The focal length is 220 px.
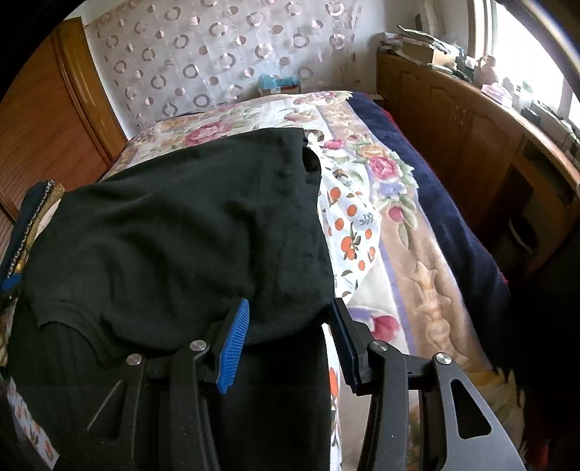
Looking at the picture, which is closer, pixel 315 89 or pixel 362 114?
pixel 362 114

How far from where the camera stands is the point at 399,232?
1.643 feet

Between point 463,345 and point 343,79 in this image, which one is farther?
point 343,79

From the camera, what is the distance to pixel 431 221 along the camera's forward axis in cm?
50.3

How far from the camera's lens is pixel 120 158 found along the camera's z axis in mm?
908

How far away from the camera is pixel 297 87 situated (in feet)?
4.56

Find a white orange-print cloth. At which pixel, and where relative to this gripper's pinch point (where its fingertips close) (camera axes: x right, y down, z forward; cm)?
(348, 232), offset (10.5, -6.4, 26.2)

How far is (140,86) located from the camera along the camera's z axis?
1.26 m

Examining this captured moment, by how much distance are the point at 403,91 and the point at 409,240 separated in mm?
1392

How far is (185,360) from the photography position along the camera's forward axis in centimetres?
6.6

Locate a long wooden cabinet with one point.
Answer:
(471,120)

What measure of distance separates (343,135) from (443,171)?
2.432 feet

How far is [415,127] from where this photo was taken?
1.19 metres

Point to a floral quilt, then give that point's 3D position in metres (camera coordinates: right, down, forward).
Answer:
(399,232), at (0.268, -0.037, 0.501)

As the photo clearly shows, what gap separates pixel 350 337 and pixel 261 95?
1860mm

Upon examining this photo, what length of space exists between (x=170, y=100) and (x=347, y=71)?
5.065 ft

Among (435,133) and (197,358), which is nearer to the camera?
(197,358)

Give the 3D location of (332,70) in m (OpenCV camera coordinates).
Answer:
(0.356, -1.458, 1.406)

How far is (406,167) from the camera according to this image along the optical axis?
641 millimetres

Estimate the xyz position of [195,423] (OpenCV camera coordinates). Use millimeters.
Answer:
(-24, 46, 41)
